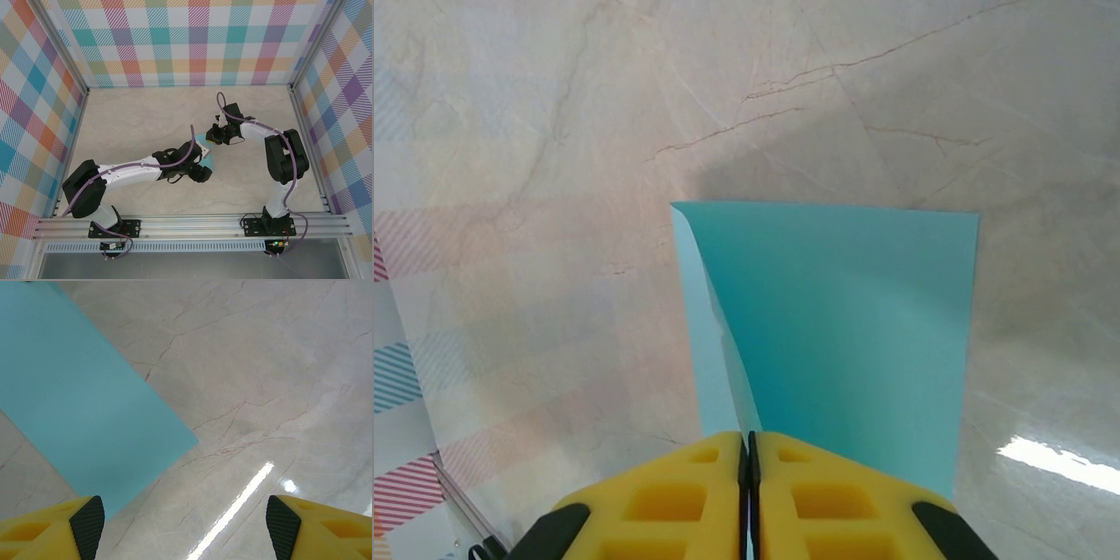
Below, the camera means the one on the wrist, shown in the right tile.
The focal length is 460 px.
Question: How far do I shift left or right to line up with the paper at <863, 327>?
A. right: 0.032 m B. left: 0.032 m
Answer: A

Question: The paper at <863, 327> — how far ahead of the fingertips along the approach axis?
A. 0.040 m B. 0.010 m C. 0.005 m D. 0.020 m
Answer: A

